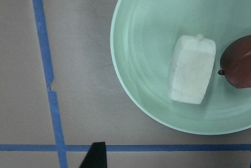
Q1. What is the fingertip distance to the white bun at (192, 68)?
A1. 80 millimeters

